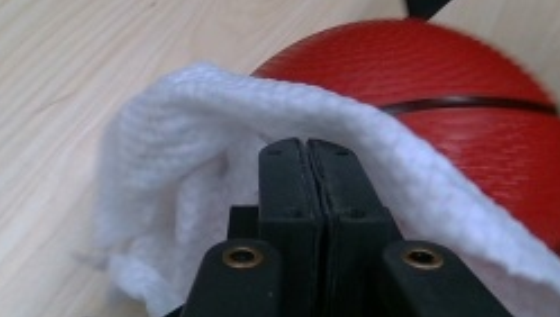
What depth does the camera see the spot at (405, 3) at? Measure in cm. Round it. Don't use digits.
sixteen centimetres

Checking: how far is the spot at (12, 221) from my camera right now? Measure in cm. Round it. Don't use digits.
twenty-one centimetres

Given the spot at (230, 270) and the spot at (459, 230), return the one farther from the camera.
the spot at (459, 230)

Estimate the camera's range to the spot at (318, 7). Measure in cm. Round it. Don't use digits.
thirty-two centimetres

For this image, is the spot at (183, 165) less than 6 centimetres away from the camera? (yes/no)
no

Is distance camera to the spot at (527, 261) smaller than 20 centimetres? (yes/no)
yes

